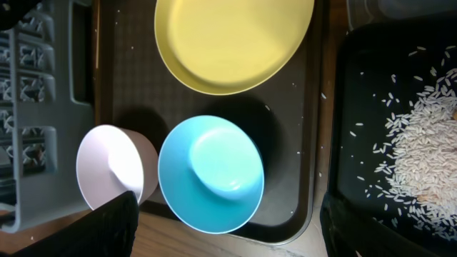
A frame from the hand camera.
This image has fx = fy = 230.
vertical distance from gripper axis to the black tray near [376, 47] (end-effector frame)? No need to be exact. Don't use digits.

up: five centimetres

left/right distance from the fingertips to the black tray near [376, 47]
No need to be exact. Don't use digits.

right: fourteen centimetres

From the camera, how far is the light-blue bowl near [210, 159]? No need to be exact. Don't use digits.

twenty-eight centimetres

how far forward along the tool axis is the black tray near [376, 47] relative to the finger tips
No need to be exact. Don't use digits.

sixteen centimetres

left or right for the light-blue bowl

left

